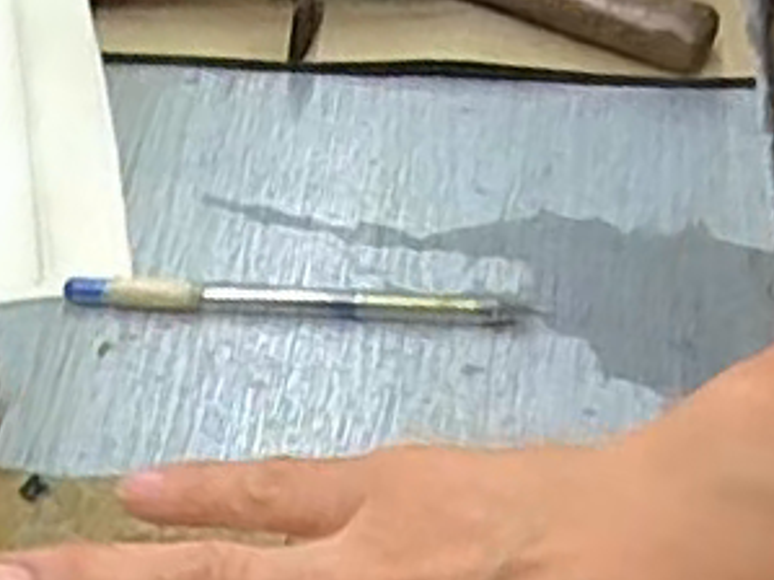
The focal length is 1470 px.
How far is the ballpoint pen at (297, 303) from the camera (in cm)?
44.7
